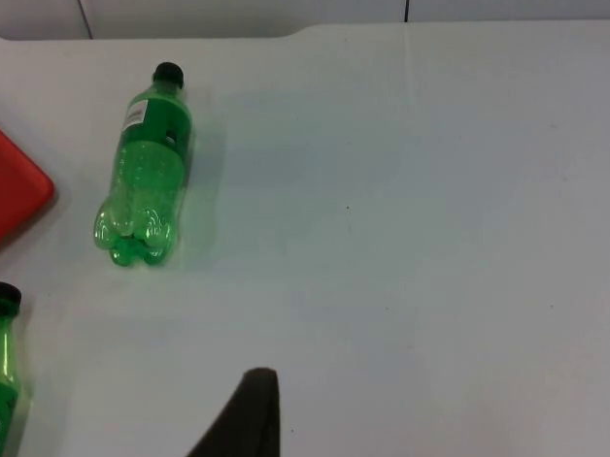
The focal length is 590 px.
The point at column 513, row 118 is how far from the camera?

Roughly 23.7 inches.

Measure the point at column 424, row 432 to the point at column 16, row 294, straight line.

Roughly 12.5 inches.

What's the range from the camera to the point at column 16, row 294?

Roughly 17.9 inches.

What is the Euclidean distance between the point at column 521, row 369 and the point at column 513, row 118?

Roughly 11.1 inches.

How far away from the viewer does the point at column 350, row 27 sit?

Roughly 28.6 inches.

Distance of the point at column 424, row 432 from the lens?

Roughly 15.5 inches.

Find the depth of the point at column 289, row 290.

Roughly 18.6 inches.

